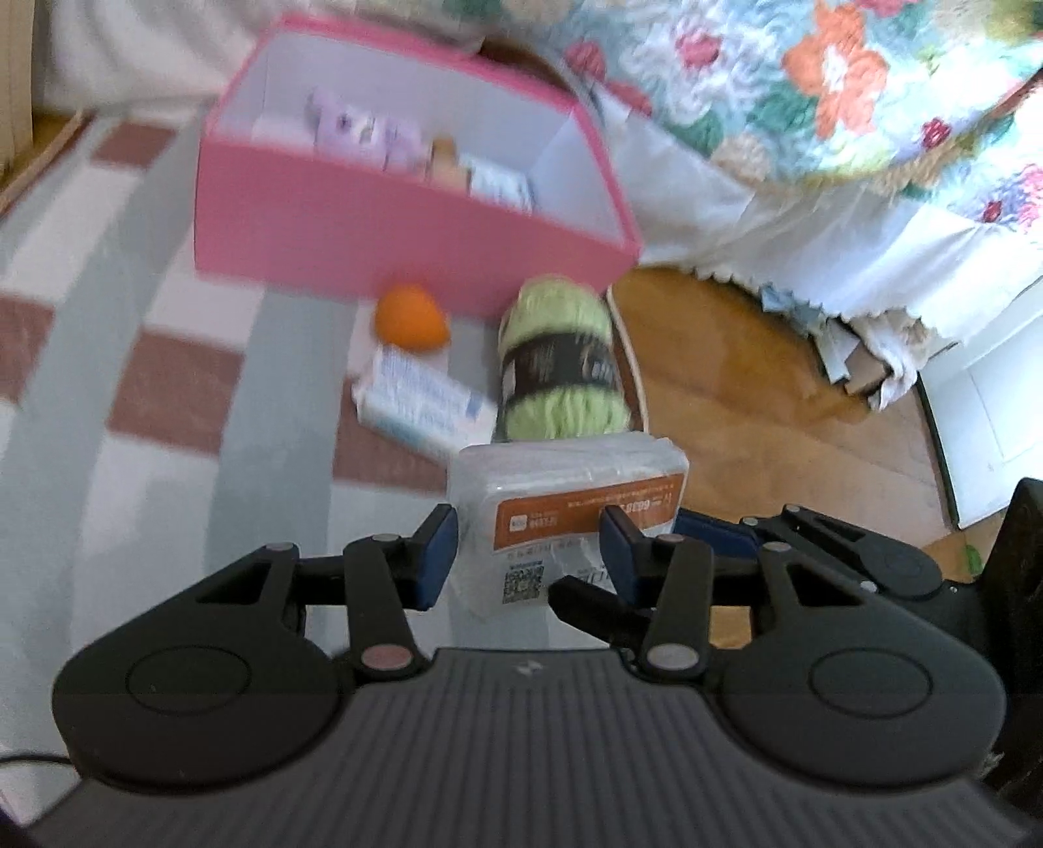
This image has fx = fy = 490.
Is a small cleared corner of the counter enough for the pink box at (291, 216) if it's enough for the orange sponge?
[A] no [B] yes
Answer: [A] no
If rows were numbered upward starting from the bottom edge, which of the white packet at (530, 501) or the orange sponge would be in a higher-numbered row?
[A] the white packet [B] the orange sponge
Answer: [B] the orange sponge
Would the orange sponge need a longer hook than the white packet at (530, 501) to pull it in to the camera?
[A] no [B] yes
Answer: [B] yes
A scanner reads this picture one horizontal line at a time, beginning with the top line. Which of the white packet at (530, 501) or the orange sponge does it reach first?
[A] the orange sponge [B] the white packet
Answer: [A] the orange sponge
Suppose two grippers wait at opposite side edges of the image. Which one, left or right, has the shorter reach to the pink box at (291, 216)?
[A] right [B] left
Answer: [B] left
